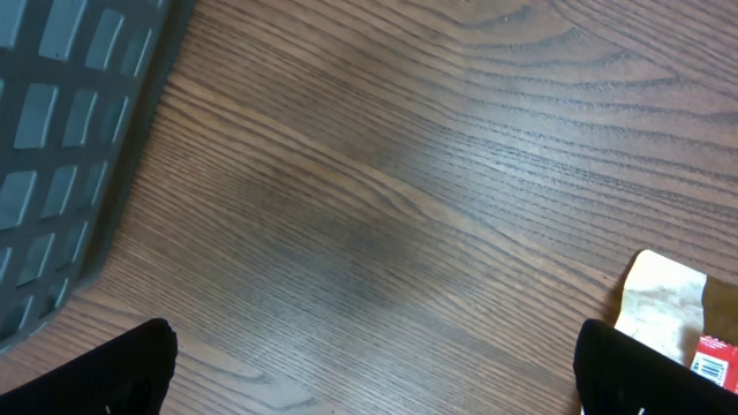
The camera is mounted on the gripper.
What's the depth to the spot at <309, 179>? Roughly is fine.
24 centimeters

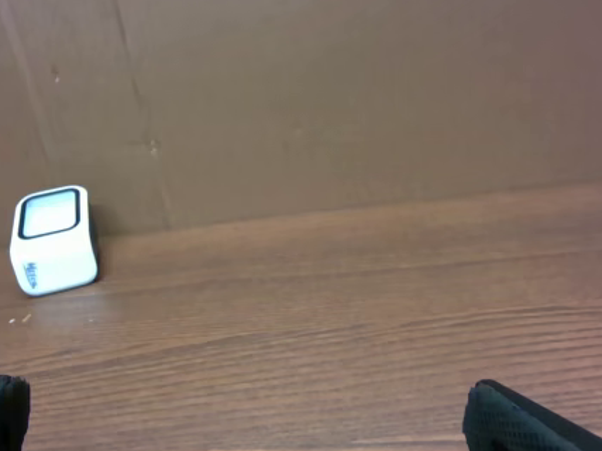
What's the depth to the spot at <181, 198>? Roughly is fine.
62 centimeters

